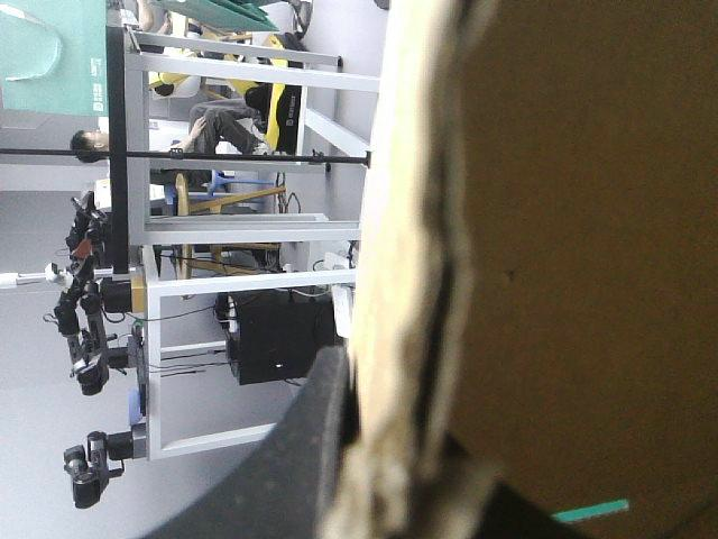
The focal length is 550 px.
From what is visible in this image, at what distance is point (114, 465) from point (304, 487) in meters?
2.59

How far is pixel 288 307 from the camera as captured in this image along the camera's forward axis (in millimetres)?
2421

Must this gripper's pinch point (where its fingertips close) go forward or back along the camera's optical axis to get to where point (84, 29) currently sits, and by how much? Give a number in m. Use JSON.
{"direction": "forward", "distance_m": 1.750}

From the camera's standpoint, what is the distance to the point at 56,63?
189.0cm

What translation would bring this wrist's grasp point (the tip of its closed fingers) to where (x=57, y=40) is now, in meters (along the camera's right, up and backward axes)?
(-0.980, 0.694, -1.729)

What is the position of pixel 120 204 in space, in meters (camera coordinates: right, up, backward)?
(-0.768, 0.121, -1.834)

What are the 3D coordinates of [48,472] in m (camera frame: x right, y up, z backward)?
(-1.339, -1.011, -2.457)

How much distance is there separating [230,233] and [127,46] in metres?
0.74

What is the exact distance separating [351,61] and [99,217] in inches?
58.57

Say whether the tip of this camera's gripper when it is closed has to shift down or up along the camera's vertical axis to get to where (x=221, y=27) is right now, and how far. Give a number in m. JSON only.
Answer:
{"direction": "up", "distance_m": 0.862}

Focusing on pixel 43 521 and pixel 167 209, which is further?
pixel 167 209

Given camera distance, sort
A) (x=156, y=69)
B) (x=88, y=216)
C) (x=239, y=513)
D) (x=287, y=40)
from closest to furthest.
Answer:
(x=239, y=513) → (x=156, y=69) → (x=88, y=216) → (x=287, y=40)

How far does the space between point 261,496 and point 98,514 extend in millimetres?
2775

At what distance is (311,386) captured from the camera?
9.6 centimetres

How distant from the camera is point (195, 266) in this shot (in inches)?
139.03

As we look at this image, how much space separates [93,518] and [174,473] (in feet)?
1.20

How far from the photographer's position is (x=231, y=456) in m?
2.70

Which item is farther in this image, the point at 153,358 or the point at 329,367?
the point at 153,358

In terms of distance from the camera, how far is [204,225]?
2.20 metres

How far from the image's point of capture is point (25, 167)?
496.1 cm

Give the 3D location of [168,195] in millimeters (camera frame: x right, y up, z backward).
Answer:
(-1202, 297, -3604)

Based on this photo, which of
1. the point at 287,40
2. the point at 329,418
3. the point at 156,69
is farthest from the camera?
the point at 287,40

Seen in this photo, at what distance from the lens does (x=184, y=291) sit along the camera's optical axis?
6.850 ft

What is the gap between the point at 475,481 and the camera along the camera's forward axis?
7.0cm

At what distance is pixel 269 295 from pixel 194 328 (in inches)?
25.46

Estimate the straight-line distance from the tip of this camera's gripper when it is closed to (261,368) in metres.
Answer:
2.42

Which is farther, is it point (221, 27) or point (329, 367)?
point (221, 27)
